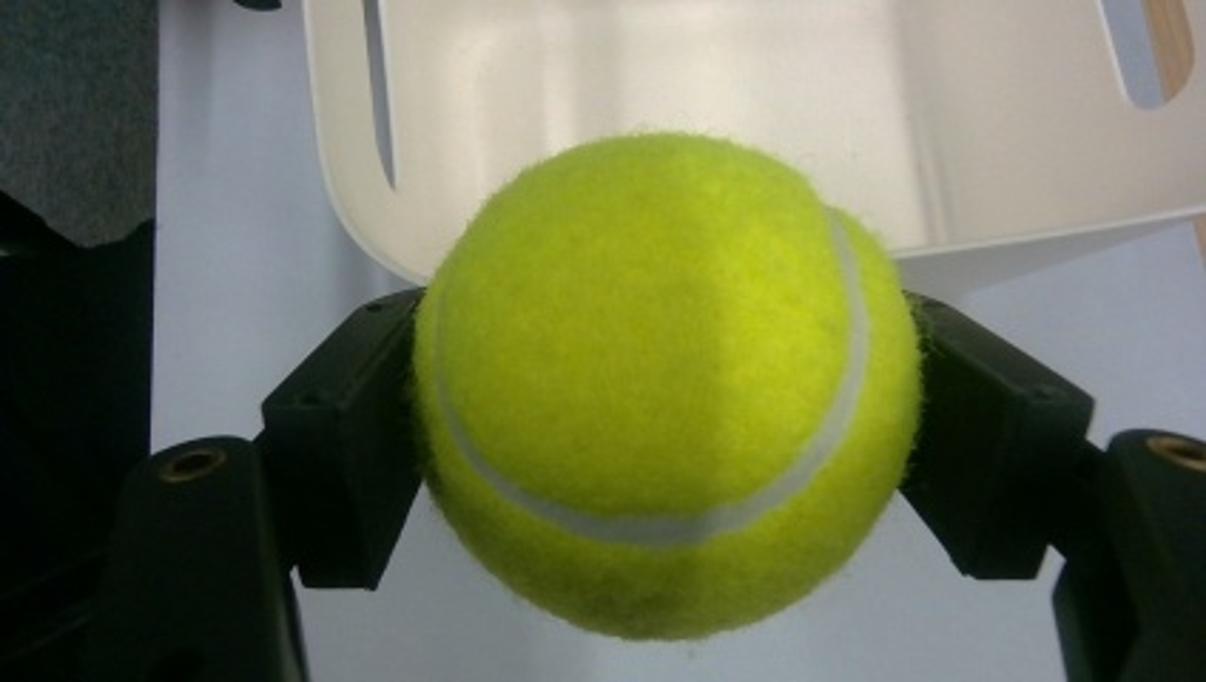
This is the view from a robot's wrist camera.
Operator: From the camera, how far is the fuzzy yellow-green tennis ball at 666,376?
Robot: 6.7 cm
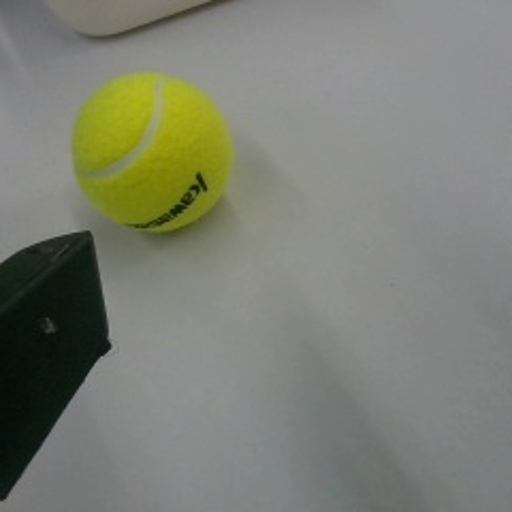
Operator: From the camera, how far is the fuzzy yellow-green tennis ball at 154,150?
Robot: 17.2 cm
